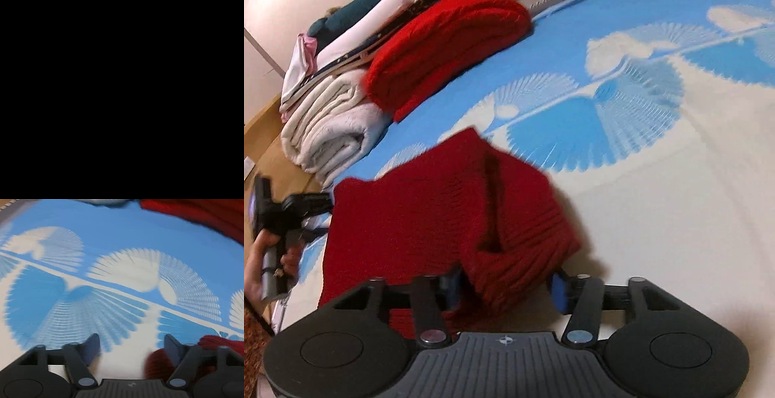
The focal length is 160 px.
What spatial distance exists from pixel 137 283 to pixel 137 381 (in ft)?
0.800

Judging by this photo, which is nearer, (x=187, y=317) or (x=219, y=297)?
(x=187, y=317)

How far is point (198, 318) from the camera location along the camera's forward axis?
0.261 meters

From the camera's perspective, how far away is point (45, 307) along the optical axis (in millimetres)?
248

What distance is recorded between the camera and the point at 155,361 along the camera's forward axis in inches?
7.83

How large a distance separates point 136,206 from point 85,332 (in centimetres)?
50.6

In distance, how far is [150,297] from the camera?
27.9 centimetres

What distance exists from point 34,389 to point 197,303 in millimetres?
298

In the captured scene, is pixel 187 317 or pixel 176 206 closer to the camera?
pixel 187 317

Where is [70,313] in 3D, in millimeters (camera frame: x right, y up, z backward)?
(-85, -25, -246)

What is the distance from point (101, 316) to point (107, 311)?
13 millimetres

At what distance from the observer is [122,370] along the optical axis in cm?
20.3

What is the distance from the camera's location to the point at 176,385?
0.180ft

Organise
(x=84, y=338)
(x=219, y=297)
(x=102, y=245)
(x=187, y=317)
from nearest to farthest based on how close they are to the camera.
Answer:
(x=84, y=338) → (x=187, y=317) → (x=219, y=297) → (x=102, y=245)

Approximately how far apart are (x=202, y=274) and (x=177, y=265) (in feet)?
0.222

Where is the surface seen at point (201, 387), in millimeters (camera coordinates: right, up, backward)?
(33, -37, -51)

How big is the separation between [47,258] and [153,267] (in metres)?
0.238

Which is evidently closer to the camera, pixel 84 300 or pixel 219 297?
pixel 84 300

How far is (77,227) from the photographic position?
1.297 feet

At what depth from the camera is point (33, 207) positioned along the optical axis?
0.479 meters

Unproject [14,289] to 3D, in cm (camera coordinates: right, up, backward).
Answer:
(-22.1, 1.7, -26.1)

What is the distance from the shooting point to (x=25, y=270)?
11.50 inches

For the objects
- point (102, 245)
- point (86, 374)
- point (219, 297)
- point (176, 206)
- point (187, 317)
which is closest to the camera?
point (86, 374)
